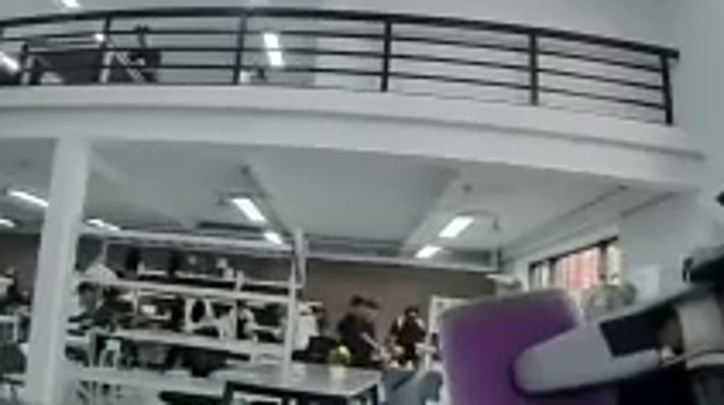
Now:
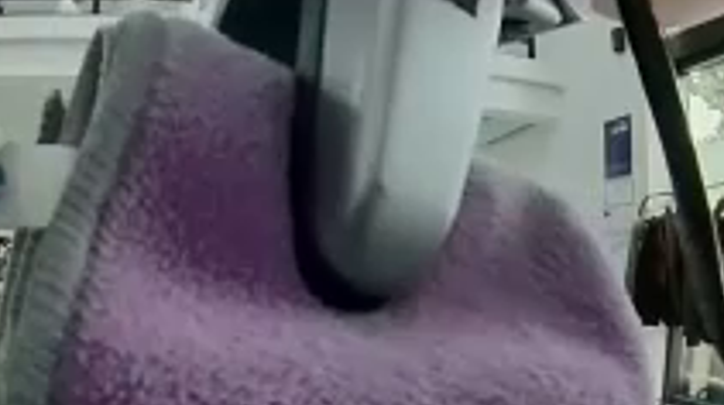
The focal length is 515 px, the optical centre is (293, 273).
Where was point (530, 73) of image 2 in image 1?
[668, 140]
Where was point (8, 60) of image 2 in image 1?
[152, 125]
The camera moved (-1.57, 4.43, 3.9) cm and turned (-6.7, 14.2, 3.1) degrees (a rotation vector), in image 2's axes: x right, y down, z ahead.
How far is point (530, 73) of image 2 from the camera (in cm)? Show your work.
Same point in image 1: (668, 140)
Lens distortion: too large to triangulate
Estimated depth ≈ 418.4 cm
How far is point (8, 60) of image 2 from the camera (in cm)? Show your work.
Same point in image 1: (152, 125)
Lens distortion: too large to triangulate
Estimated depth ≈ 353.3 cm
